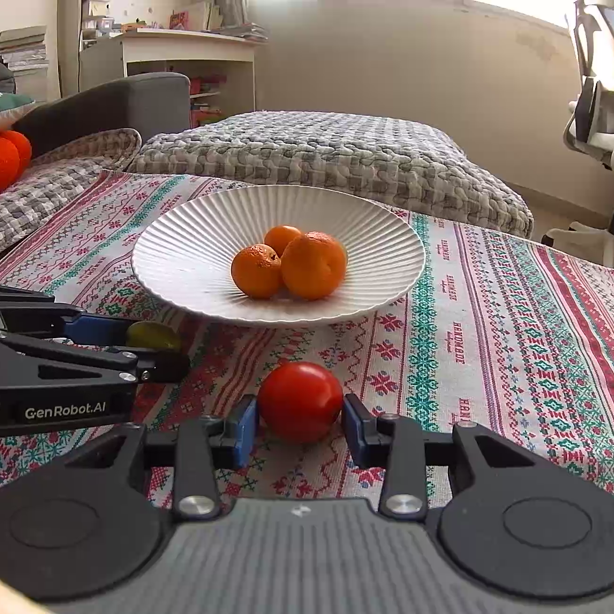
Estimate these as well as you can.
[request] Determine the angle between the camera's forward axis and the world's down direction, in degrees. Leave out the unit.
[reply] 53
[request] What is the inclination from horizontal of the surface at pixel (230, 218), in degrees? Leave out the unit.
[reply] 28
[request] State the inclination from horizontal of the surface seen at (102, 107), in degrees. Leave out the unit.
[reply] 85
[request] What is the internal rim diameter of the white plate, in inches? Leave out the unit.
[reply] 8
